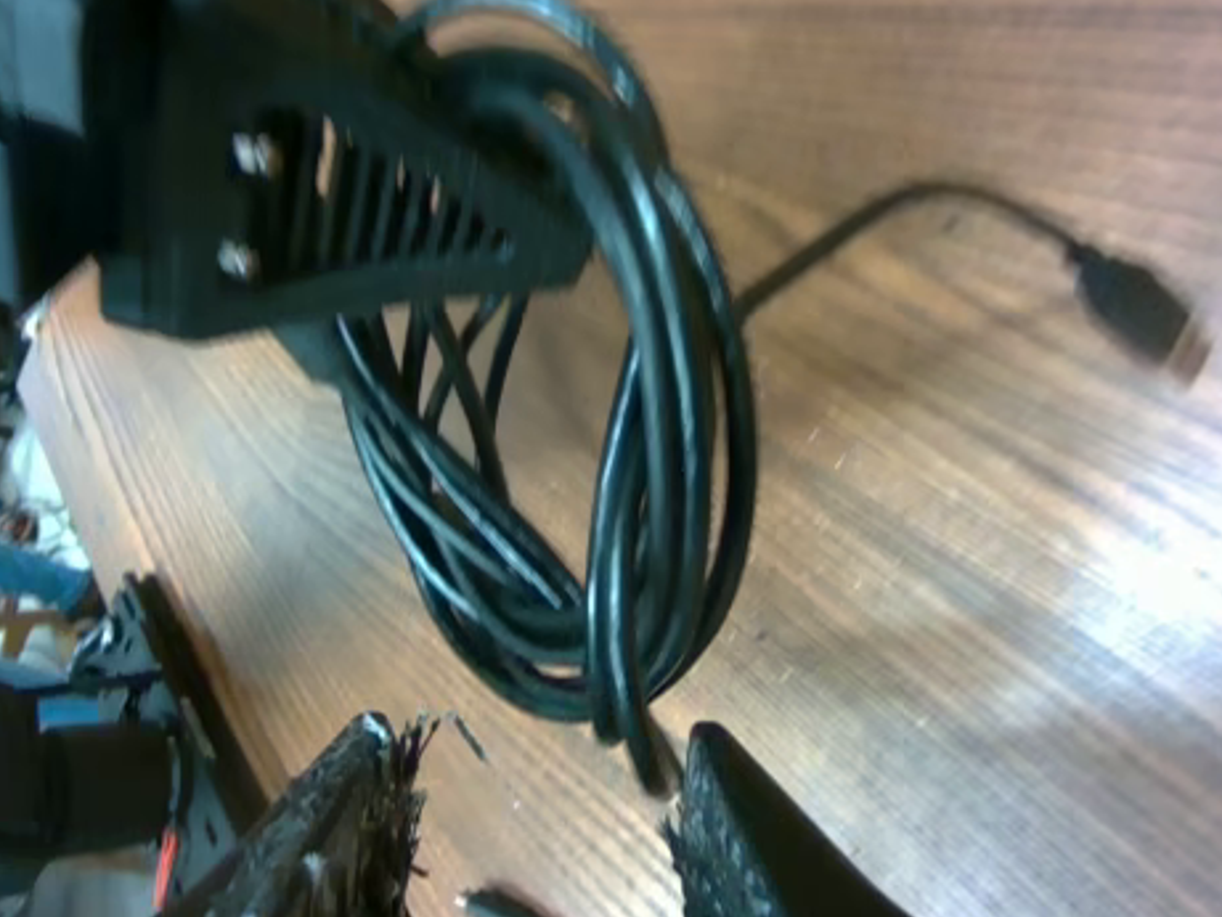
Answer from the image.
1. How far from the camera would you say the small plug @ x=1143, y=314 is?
Approximately 0.224 m.
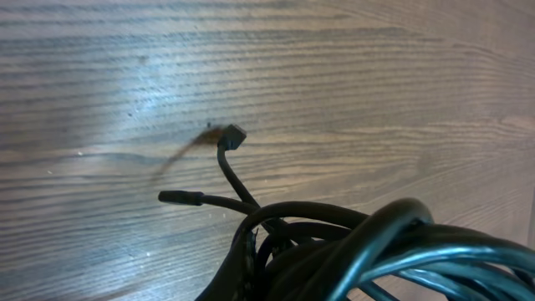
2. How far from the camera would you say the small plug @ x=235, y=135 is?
Approximately 0.227 m.
